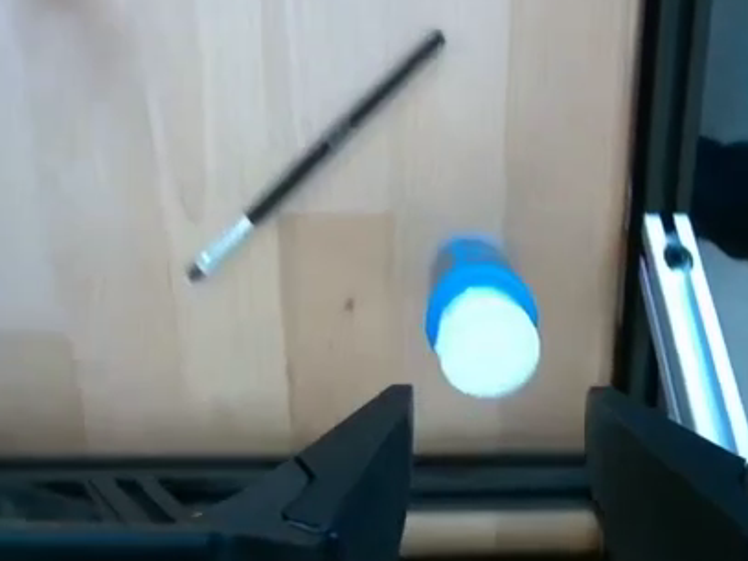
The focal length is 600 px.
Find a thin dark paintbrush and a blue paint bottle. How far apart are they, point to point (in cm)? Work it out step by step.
Thin dark paintbrush: at (317, 155), depth ≈ 23.3 cm
Blue paint bottle: at (482, 320), depth ≈ 15.4 cm
Gap in the image plane ≈ 8.7 cm
Depth gap = 23.3 - 15.4 = 7.9 cm
Total distance = sqrt(gap in the image plane^2 + depth gap^2) = sqrt(8.7^2 + 7.9^2) = 11.8 cm
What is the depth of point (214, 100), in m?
0.230
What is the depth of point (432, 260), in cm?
24.9
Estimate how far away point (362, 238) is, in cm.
24.6
